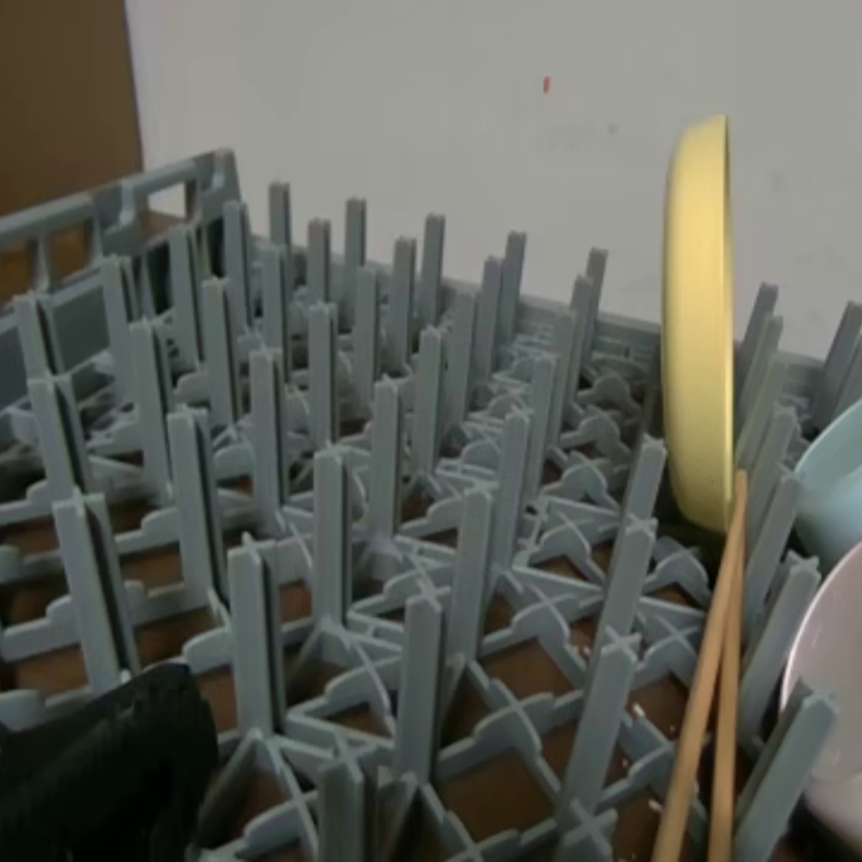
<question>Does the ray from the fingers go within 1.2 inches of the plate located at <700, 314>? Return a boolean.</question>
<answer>False</answer>
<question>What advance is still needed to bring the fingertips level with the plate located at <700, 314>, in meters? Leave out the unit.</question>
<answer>0.197</answer>
